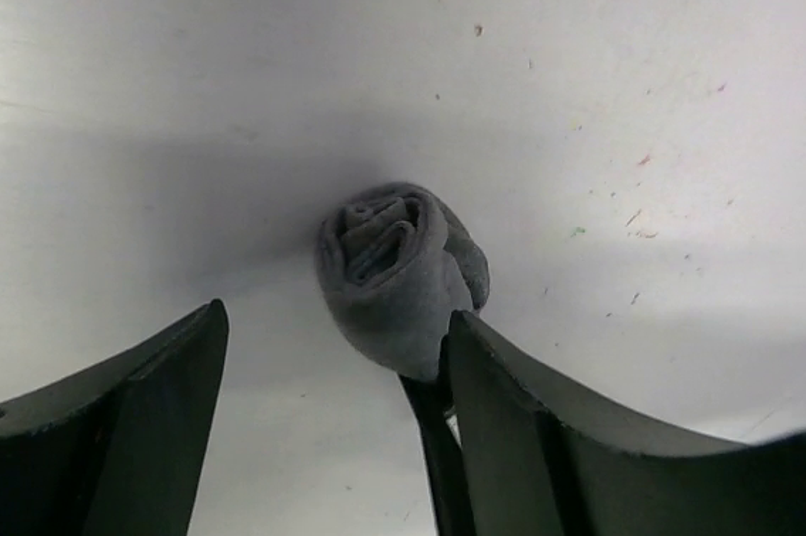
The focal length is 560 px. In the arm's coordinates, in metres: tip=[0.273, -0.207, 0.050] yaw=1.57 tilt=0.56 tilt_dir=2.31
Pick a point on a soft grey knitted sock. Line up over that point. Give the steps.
Soft grey knitted sock: at (399, 264)
Where the gripper would land: (286, 248)
Offset right in the picture ≈ 0.024 m
Offset up in the picture ≈ 0.007 m, after correcting for the viewing angle (in raw pixels, the point is below the landing spot)
Picture right, in the arm's axes = (cos(yaw), sin(yaw)) = (cos(1.57), sin(1.57)) = (0.001, 1.000)
Picture up, in the arm's axes = (-sin(yaw), cos(yaw)) = (-1.000, 0.001)
Move = offset right × picture right + offset up × picture up = 0.024 × (0.001, 1.000) + 0.007 × (-1.000, 0.001) = (-0.007, 0.024) m
Goal = tip + move = (0.273, -0.207) + (-0.007, 0.024) = (0.266, -0.183) m
Distance to move = √((-0.007)² + 0.024²) = 0.025 m
Lined up before the move (within 0.02 m)? 0.025 ≥ 0.02, so no
